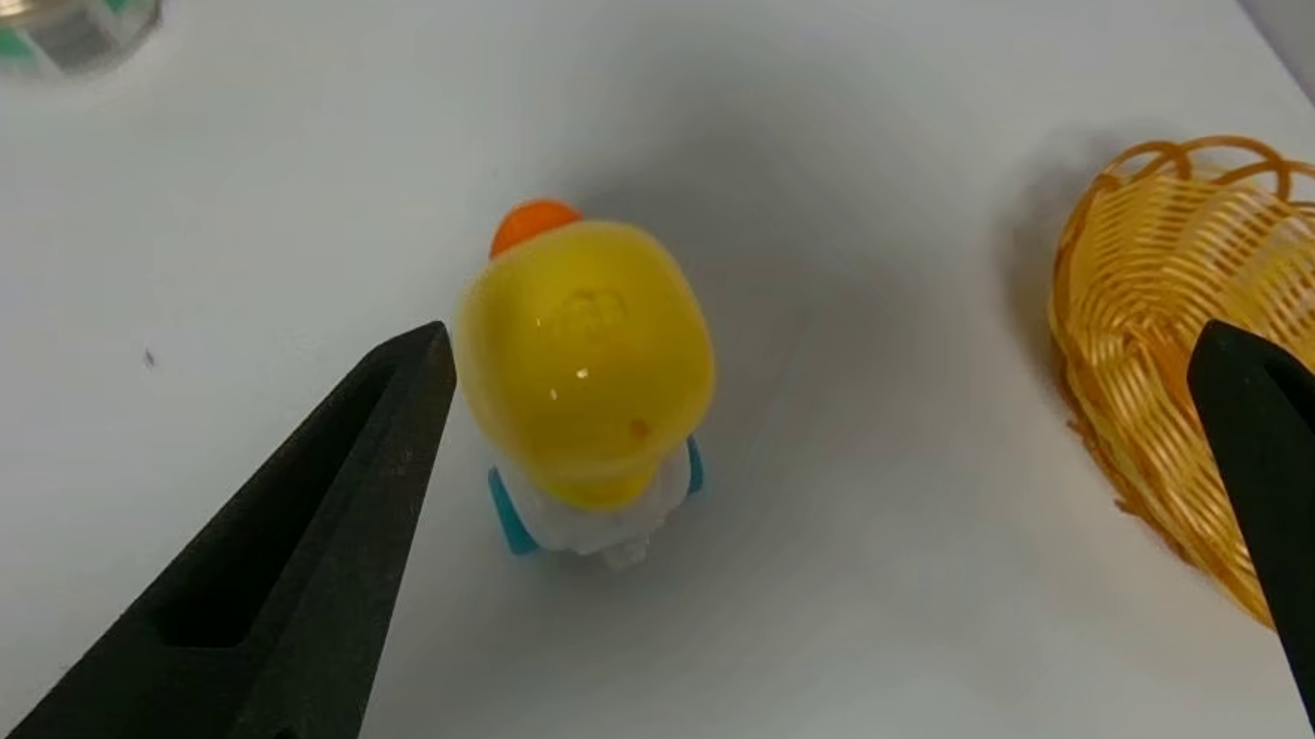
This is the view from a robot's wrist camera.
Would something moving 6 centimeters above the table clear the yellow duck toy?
no

